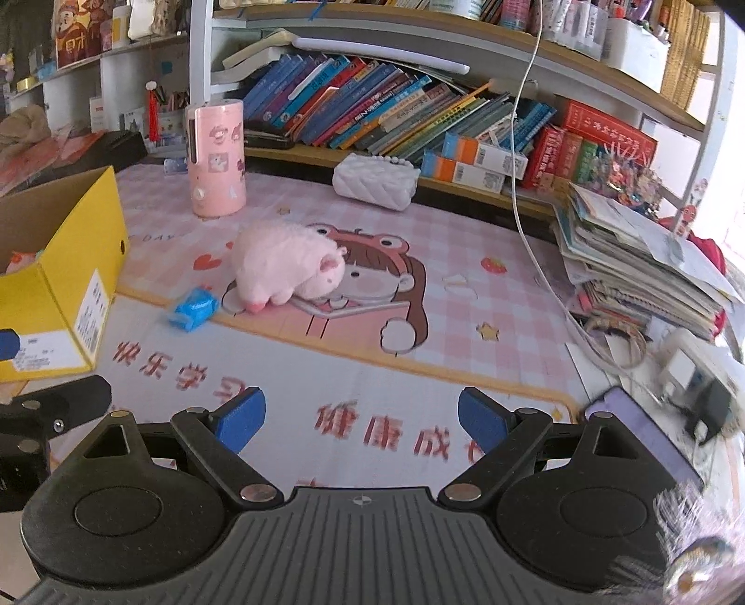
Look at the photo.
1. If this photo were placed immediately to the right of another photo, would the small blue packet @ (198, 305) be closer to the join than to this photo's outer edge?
yes
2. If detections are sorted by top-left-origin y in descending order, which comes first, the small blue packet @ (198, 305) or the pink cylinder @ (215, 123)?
the small blue packet
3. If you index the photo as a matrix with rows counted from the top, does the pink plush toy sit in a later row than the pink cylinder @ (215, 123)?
yes
